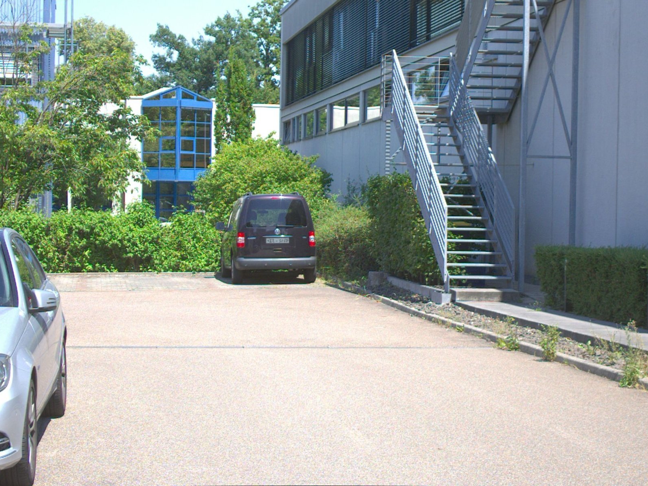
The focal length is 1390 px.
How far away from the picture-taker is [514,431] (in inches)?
401

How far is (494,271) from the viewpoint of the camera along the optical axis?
23.5 meters

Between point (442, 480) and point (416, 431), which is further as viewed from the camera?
point (416, 431)

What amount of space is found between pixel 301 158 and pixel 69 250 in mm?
15281

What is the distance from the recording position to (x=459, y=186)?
88.1 feet

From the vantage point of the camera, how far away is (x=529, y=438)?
9.83 meters

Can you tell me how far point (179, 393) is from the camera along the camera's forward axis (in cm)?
1200

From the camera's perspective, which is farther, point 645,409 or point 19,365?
point 645,409

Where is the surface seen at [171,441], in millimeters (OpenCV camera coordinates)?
(-1030, 1330, 9348)

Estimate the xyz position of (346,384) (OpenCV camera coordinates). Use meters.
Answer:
(0.20, 1.30, 12.87)

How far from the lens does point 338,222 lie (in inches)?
1291

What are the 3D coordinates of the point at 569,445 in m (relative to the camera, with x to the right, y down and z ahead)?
(1.69, 1.39, 9.62)

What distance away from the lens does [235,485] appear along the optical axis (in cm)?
799

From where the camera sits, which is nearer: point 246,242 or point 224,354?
point 224,354

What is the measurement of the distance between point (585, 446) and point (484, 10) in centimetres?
1601

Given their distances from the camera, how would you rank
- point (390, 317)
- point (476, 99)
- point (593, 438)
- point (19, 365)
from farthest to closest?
point (476, 99) > point (390, 317) > point (593, 438) > point (19, 365)

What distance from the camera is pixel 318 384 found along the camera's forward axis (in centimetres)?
1281

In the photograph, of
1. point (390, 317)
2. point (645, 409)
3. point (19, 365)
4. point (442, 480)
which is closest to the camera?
point (19, 365)

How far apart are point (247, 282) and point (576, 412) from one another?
1771 centimetres

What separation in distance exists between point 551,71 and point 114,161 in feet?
43.2

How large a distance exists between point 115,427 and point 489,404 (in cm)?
331

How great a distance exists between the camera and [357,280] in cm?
2764

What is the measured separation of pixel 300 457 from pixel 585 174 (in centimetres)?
1398
